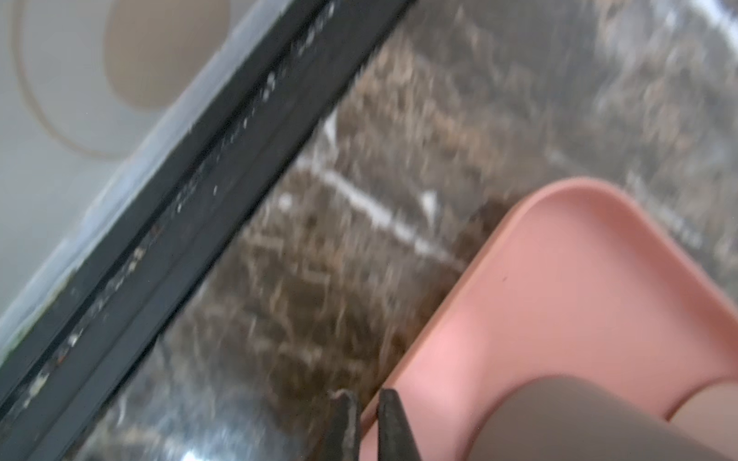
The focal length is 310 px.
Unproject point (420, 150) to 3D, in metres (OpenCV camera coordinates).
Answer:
(0.019, -0.027, 0.115)

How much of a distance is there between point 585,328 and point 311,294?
108mm

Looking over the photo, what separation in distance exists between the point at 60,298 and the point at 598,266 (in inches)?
8.94

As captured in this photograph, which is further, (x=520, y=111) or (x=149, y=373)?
(x=520, y=111)

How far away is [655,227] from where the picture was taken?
0.400 feet

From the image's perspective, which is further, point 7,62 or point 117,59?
point 117,59

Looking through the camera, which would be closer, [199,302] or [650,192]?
[199,302]

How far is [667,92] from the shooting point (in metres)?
0.131

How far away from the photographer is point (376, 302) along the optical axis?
11.0cm

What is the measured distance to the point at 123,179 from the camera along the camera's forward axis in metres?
0.136

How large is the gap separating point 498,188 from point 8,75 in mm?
148

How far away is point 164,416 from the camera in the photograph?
10.0 centimetres

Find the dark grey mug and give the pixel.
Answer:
(598, 446)

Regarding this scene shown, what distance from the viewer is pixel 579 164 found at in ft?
0.408

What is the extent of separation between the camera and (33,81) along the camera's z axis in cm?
8.4

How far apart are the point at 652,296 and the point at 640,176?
47 millimetres

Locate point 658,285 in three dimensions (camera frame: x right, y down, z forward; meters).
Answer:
(0.120, 0.021, 0.129)

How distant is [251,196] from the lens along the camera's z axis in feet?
0.367
